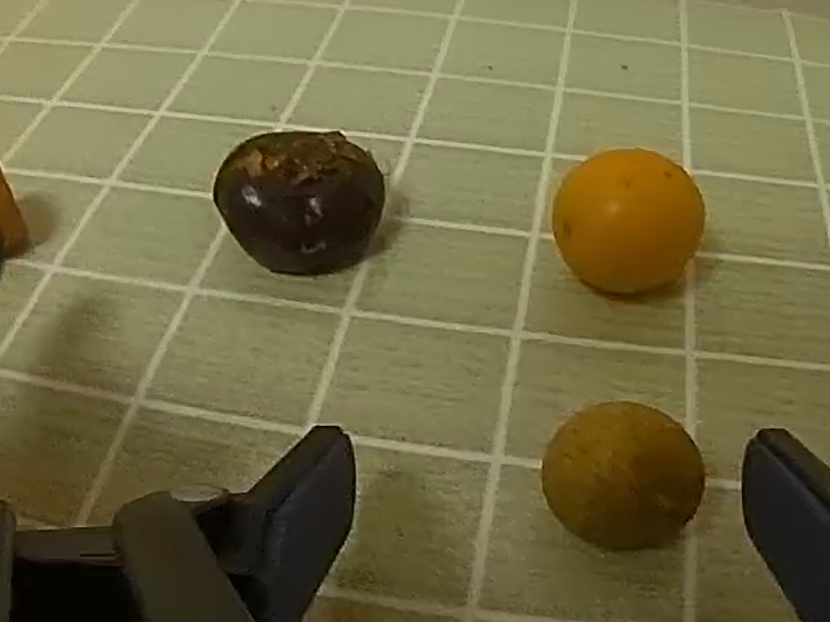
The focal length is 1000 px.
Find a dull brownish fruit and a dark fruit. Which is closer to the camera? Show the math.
Dull brownish fruit: at (622, 473), depth: about 16.4 cm
Dark fruit: at (302, 200), depth: about 21.9 cm
Depths: 16.4 < 21.9
Answer: dull brownish fruit
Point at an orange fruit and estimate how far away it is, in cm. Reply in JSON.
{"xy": [626, 218], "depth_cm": 21.5}
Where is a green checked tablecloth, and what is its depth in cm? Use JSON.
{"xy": [818, 140], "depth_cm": 28.9}
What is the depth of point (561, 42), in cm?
32.1
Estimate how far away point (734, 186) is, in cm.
26.8
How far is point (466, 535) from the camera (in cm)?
17.7
